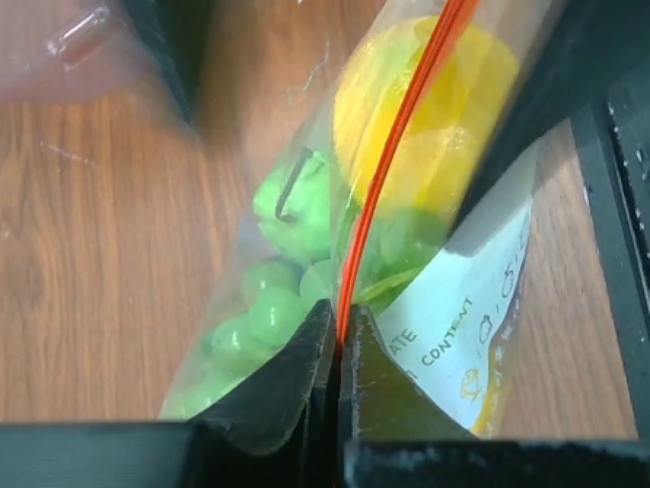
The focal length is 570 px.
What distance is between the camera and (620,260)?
0.32 m

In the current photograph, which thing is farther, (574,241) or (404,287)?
(574,241)

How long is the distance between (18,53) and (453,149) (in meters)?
0.40

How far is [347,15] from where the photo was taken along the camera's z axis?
0.38 metres

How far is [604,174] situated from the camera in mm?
330

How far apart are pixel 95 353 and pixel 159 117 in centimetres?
16.0

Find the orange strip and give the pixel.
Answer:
[405,115]

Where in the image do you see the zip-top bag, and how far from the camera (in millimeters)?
(477, 306), 158 millimeters

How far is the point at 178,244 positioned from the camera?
1.236ft

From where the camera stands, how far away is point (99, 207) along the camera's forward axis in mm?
392

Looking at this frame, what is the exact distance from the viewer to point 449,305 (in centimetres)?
15.2

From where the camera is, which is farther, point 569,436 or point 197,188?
point 197,188

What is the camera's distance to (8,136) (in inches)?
16.35

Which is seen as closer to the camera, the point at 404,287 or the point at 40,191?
the point at 404,287

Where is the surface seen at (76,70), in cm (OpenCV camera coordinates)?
(-12.3, -8.6, 28.9)

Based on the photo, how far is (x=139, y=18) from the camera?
0.09m

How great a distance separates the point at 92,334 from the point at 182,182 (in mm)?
112

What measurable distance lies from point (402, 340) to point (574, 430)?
0.718 ft

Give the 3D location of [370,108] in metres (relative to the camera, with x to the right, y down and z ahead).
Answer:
(0.012, -0.036, 0.150)
